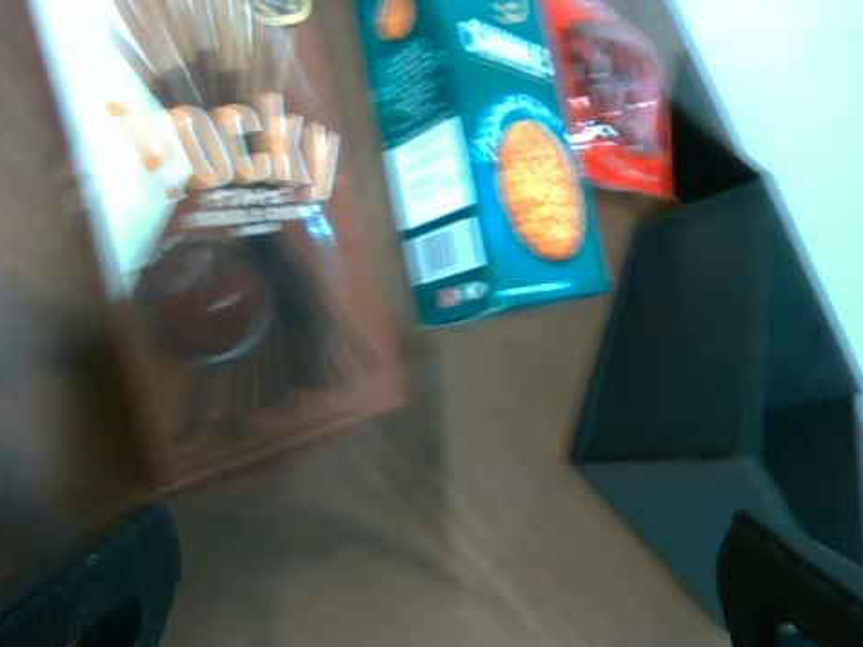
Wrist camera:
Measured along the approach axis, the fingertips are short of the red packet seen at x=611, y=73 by 27 cm.
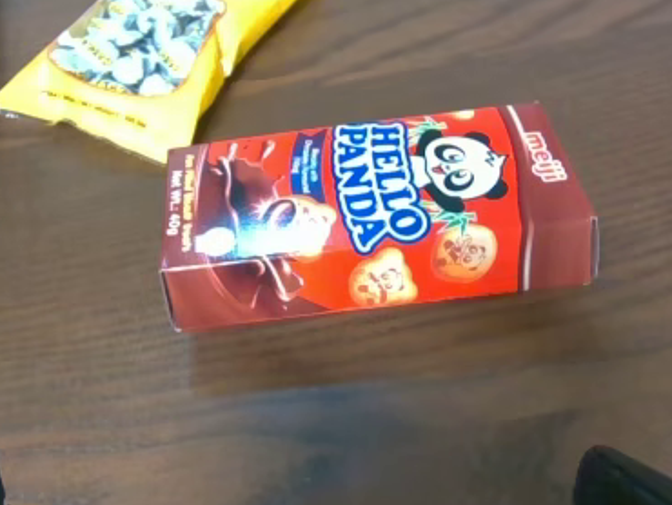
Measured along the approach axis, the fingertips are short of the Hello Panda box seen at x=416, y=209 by 11 cm.
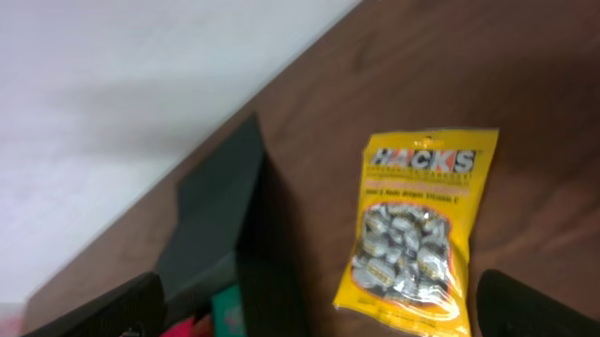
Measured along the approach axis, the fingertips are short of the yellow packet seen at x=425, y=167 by 17 cm.
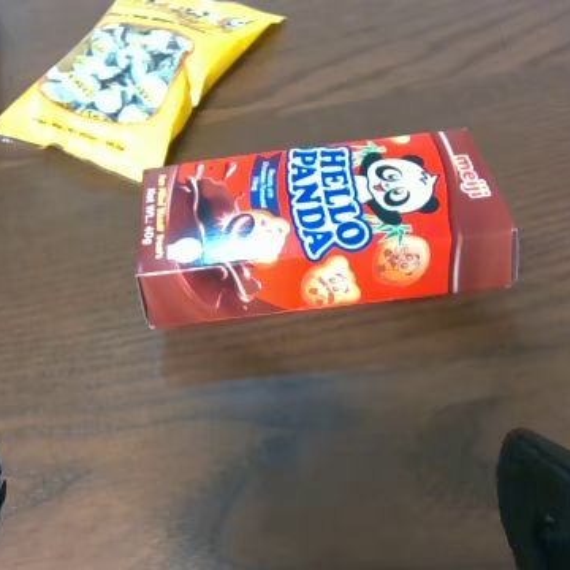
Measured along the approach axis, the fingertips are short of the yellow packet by 22 cm.
